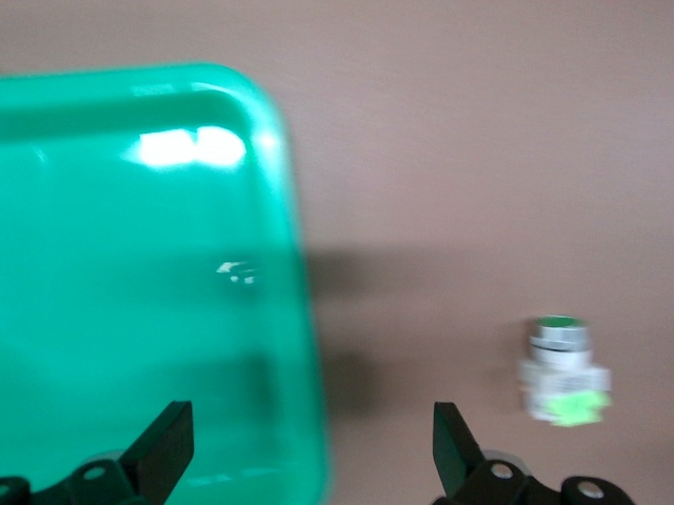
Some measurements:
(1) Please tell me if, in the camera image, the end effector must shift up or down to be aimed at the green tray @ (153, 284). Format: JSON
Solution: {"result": "up"}
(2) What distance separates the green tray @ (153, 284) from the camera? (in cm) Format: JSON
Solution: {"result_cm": 23.6}
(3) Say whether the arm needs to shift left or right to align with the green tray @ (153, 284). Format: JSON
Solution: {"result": "left"}
